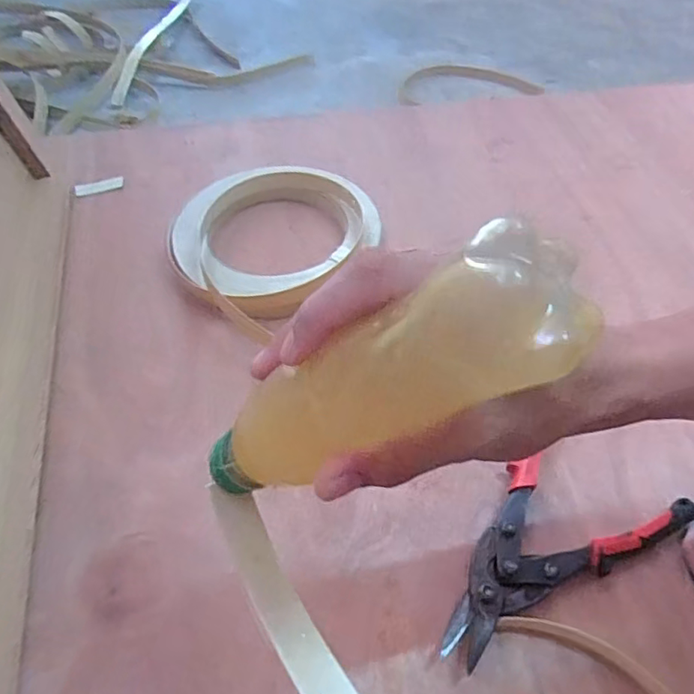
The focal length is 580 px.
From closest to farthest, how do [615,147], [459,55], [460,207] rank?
[460,207], [615,147], [459,55]

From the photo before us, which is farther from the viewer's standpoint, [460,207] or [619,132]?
[619,132]

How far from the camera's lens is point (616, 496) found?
49.1 cm

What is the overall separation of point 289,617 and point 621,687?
10.88 inches

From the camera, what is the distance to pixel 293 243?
0.683 meters

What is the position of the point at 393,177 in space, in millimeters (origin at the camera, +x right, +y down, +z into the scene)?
(59, -217, 745)

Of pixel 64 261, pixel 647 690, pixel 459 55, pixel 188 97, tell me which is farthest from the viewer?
pixel 459 55

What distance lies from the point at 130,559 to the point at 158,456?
0.292 ft

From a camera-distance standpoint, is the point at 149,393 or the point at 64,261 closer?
the point at 149,393

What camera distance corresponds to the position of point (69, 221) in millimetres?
684

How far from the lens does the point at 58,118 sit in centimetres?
93.3

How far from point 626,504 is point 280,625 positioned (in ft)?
1.142

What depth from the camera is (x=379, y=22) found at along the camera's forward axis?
116.8cm

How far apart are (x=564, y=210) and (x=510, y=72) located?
0.487m

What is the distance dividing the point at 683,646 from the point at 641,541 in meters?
0.073

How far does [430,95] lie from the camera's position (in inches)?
40.86

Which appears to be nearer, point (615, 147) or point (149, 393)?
point (149, 393)

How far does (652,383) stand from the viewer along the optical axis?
25.4 centimetres

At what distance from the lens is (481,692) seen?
39.5 cm

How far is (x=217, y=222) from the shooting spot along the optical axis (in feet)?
2.186

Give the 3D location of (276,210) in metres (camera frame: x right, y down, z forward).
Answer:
(-0.083, -0.161, 0.689)

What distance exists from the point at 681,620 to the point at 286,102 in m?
0.937

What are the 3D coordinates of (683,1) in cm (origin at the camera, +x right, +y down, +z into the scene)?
(72.8, -74.6, 126.1)
